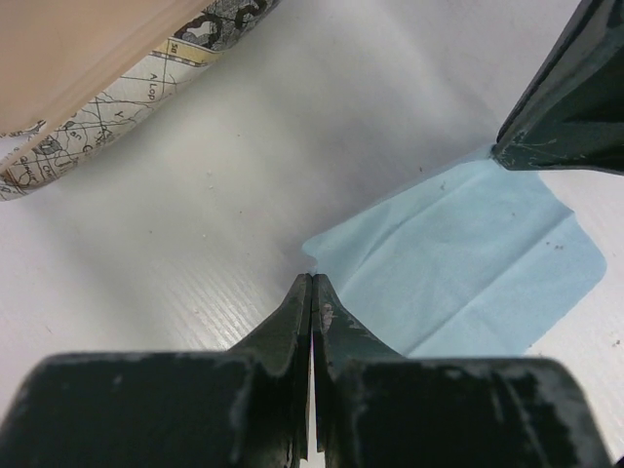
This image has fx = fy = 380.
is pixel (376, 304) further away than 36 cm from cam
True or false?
False.
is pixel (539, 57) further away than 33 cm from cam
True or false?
False.
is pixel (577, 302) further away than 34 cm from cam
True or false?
False.
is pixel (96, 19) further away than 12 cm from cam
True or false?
True.
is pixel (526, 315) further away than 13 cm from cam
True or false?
True.
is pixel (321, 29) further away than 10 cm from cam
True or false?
True.
